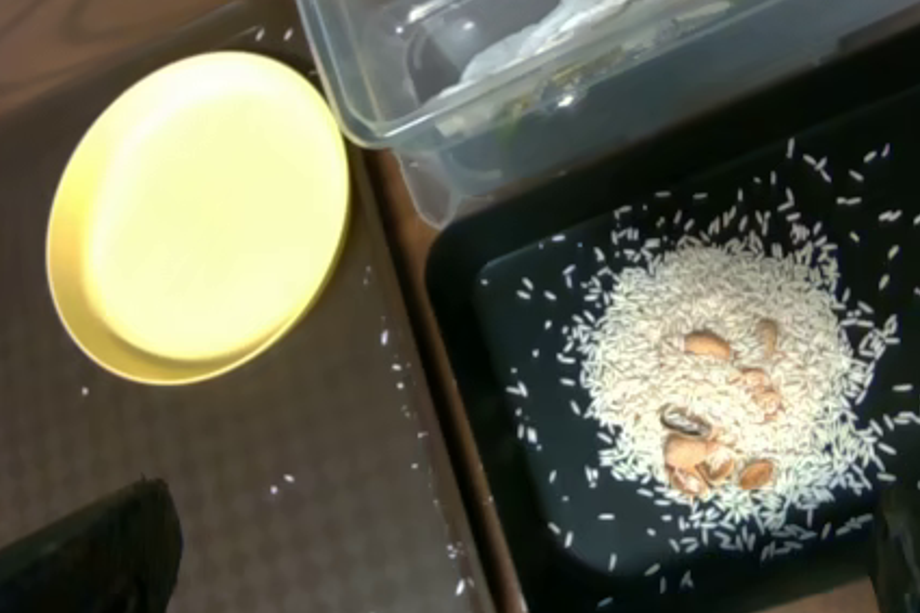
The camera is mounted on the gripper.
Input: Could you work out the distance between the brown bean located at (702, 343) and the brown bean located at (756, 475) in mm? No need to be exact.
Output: 59 millimeters
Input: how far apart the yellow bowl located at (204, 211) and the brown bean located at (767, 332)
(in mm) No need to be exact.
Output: 300 millimeters
